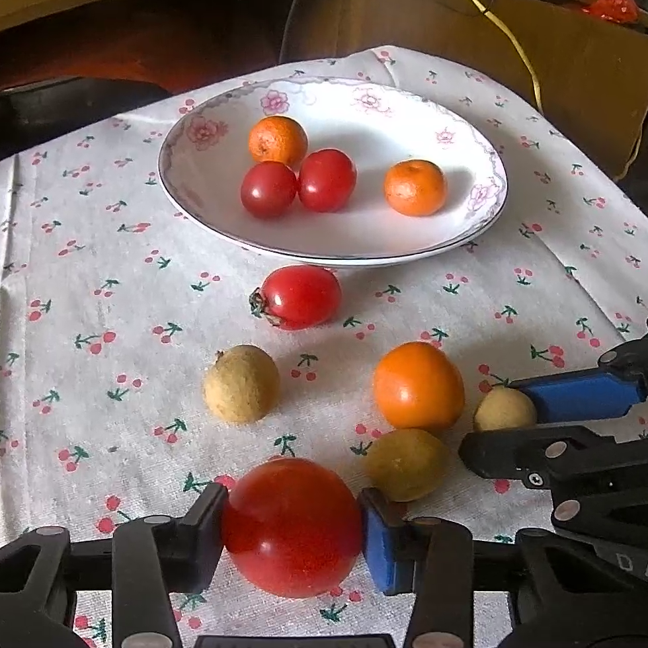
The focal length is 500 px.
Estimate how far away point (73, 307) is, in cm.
21.8
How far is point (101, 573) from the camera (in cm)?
8.8
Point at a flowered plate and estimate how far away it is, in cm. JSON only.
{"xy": [379, 125], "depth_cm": 28.5}
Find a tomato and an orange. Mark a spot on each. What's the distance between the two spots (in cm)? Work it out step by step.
Tomato: at (291, 524), depth ~ 12.3 cm
Orange: at (420, 390), depth ~ 16.8 cm
Gap across the image ~ 5.6 cm
Depth gap = 16.8 - 12.3 = 4.5 cm
Straight-line distance = sqrt(gap across the image**2 + depth gap**2) = sqrt(5.6**2 + 4.5**2) = 7.2 cm
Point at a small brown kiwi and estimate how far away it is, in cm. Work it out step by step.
Pixel: (239, 387)
Edge pixels: (203, 397), (277, 373)
Size in pixels = sqrt((277 - 203)**2 + (397 - 373)**2) = 78 px
Actual size ~ 2.8 cm
Distance from the camera = focal length * actual size / size in pixels = 500 * 2.8 / 78 = 17.9 cm
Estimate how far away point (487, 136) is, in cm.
30.7
